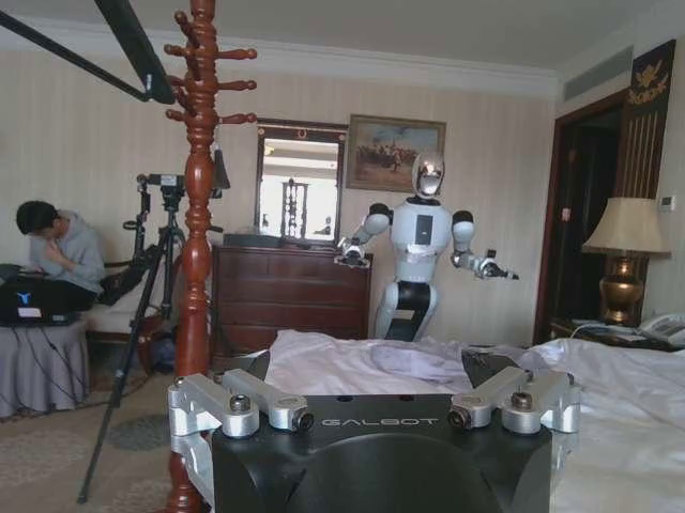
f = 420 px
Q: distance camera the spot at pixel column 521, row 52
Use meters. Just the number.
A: 3.268
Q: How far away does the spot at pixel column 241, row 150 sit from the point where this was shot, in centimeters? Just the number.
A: 340.6
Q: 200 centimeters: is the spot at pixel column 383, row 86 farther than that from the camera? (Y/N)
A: Y
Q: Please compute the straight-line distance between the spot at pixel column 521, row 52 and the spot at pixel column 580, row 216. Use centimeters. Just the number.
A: 140.2
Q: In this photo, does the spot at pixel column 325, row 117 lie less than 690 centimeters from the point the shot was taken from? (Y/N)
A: Y
